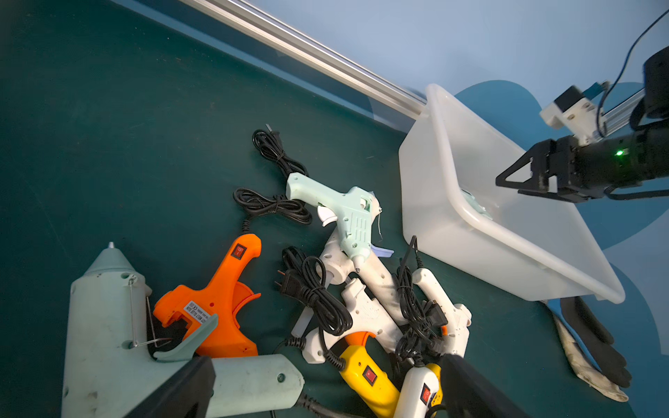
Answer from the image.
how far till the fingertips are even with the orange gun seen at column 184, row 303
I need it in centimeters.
7.8 cm

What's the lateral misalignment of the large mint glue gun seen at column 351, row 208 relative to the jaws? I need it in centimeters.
right: 2.4 cm

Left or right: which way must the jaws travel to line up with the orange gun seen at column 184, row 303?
left

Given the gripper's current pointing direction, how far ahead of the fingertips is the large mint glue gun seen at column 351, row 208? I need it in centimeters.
18.5 cm

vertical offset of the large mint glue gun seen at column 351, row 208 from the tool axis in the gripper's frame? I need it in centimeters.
down: 2.3 cm

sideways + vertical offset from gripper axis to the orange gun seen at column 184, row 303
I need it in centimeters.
left: 11.8 cm; down: 5.4 cm

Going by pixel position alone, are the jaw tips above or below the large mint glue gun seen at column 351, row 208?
below

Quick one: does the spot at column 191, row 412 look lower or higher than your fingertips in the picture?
lower

